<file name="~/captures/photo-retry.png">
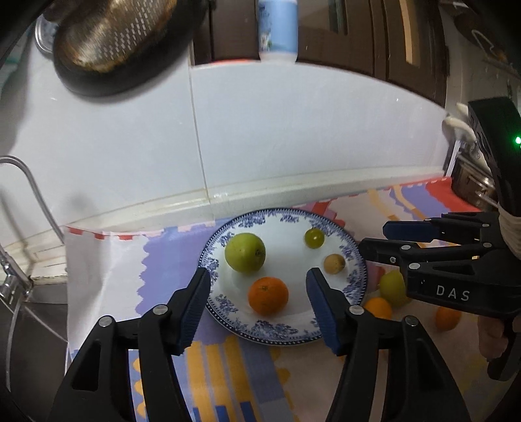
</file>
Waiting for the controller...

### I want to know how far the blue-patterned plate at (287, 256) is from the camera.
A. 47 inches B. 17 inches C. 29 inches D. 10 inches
D.

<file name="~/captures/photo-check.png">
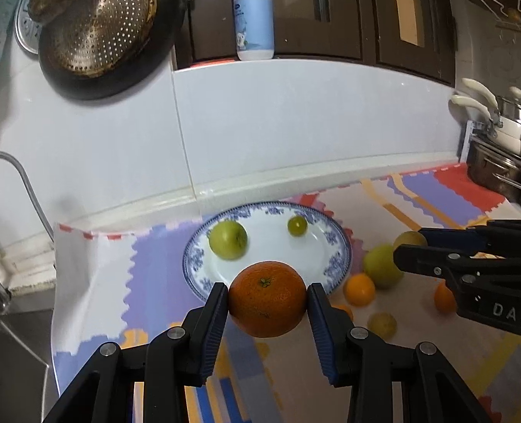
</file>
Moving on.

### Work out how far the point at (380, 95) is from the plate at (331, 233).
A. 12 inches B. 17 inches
A.

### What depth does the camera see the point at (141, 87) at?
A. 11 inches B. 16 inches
A.

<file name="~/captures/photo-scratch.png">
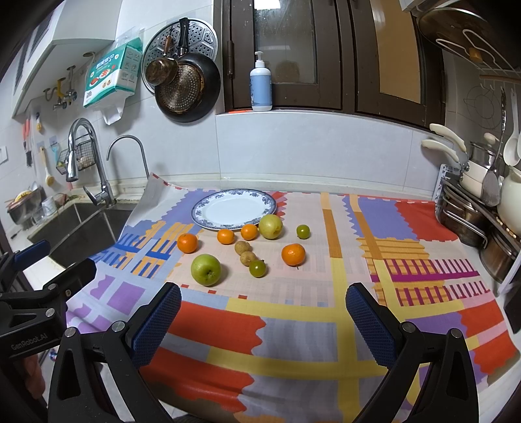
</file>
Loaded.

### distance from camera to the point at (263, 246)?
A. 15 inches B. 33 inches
A.

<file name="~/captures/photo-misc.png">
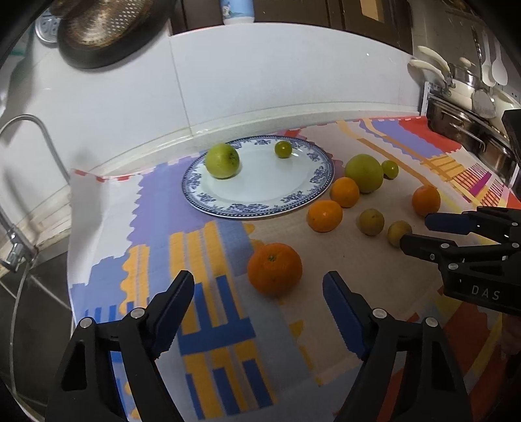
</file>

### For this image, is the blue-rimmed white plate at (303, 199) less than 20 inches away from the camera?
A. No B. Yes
B.

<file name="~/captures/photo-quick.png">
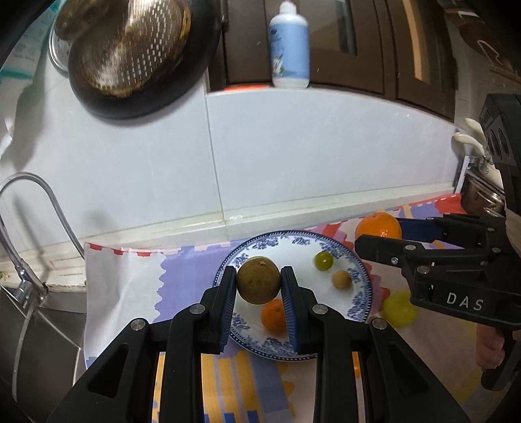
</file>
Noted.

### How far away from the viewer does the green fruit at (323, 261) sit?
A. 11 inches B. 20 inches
A.

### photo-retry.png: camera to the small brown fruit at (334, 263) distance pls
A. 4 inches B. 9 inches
B.

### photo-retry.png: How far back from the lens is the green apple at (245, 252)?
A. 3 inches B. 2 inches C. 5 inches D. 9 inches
D.

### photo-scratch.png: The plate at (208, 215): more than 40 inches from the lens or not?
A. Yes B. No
B.

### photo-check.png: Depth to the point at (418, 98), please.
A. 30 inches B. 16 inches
B.

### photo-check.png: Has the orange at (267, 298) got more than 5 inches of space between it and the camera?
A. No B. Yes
A.

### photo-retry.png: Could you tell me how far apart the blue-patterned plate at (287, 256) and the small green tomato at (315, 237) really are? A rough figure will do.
2 inches.

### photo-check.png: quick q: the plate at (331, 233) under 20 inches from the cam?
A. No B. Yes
B.

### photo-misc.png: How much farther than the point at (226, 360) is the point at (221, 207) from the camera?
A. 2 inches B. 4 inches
B.

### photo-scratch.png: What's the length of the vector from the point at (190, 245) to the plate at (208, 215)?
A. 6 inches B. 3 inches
A.

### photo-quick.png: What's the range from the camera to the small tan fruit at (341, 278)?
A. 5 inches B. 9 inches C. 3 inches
B.

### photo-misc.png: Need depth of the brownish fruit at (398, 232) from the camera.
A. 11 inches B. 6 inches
B.

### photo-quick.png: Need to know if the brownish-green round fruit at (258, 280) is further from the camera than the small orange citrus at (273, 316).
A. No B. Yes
A.

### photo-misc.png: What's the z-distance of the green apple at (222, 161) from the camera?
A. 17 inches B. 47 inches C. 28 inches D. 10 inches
D.

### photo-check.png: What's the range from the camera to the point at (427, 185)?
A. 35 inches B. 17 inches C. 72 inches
B.

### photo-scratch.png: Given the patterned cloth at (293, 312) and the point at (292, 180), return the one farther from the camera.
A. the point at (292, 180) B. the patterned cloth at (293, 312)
A.

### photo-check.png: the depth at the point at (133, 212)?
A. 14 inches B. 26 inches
A.

